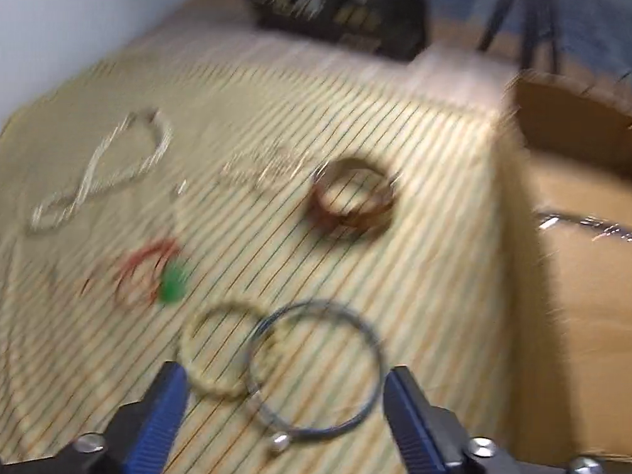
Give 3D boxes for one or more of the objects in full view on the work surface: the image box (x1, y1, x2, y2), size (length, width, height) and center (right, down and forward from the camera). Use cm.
- brown bangle: [307, 156, 397, 236], [6.0, 5.4, 1.8], [2.5, -2.8, 24.6] cm

